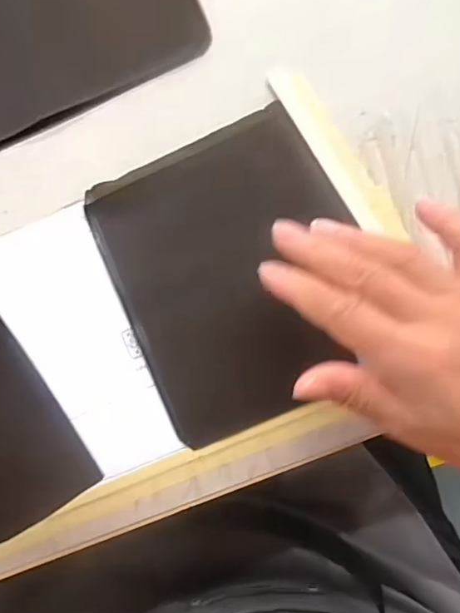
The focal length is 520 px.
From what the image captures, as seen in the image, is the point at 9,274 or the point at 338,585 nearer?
the point at 9,274

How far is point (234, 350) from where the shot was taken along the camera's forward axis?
0.32 meters

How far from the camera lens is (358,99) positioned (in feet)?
1.19

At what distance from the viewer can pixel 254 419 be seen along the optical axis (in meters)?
0.32

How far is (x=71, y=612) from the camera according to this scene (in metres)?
0.39

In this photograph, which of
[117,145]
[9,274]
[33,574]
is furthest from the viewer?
[33,574]

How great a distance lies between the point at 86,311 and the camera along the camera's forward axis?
1.042 ft

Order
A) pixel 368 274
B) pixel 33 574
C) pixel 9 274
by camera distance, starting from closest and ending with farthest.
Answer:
pixel 368 274 → pixel 9 274 → pixel 33 574

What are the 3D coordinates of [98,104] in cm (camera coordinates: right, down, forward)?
(-8.6, -12.1, 34.8)

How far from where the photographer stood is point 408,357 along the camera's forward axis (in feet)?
0.84

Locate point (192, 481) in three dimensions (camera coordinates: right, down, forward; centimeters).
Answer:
(-2.4, 10.9, 30.6)

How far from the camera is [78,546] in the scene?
0.29 metres

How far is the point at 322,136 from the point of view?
1.165ft

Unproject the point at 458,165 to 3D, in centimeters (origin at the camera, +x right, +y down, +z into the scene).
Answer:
(13.0, -7.6, 36.2)

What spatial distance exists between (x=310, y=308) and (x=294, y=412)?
75 millimetres

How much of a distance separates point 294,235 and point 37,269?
0.15 meters

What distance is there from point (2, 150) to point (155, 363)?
16.2cm

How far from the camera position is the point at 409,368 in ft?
0.84

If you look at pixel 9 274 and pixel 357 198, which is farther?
pixel 357 198

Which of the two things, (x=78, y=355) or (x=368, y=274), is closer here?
(x=368, y=274)

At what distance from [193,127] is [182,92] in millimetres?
23

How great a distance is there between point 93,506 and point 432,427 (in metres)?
0.19

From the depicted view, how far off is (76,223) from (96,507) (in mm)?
176
